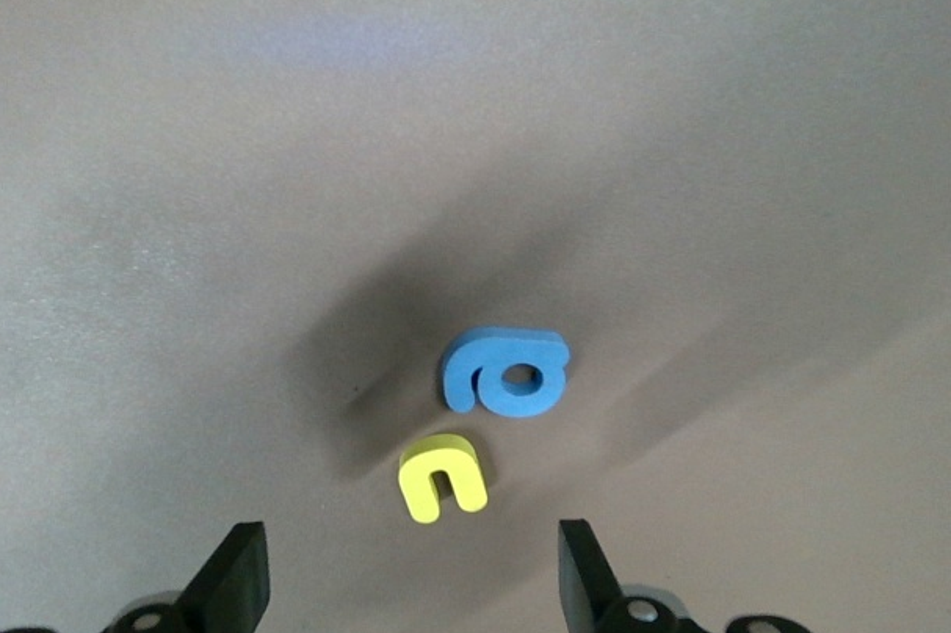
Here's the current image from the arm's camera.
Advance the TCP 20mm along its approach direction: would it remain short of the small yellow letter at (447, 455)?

no

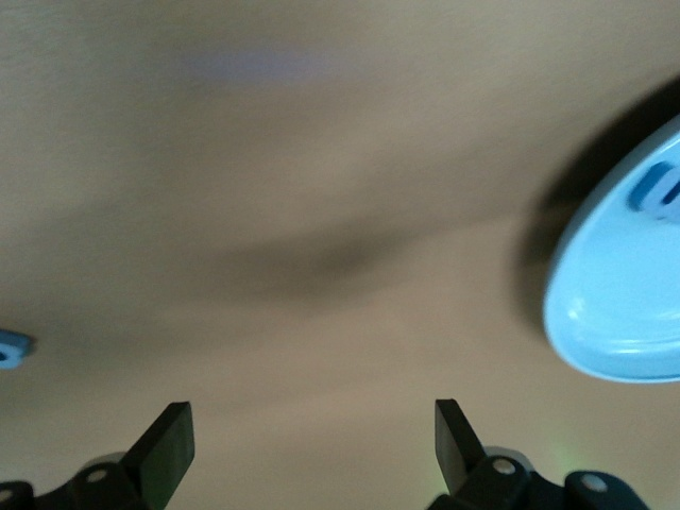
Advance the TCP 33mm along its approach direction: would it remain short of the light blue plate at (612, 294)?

yes

